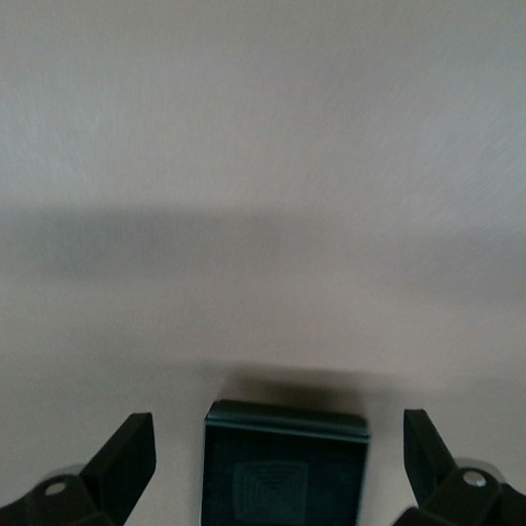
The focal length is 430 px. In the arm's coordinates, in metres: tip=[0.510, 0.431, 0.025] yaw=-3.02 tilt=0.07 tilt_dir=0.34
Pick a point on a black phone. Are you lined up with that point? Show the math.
Black phone: at (286, 466)
Going straight down, the gripper lands at: (287, 388)
Offset right in the image ~ 0.001 m
Offset up in the image ~ -0.028 m
Image right, in the arm's axes = (cos(yaw), sin(yaw)) = (cos(-3.02), sin(-3.02)) = (-0.993, -0.121)
Image up, in the arm's axes = (-sin(yaw), cos(yaw)) = (0.121, -0.993)
Move = offset right * image right + offset up * image up = 0.001 * (-0.993, -0.121) + (-0.028) * (0.121, -0.993) = (-0.004, 0.028) m
New position = tip + move = (0.510, 0.431) + (-0.004, 0.028) = (0.506, 0.459) m
Length of the move = sqrt((-0.004)**2 + 0.028**2) = 0.028 m
Lined up (within 0.02 m)? 0.028 >= 0.02, so no
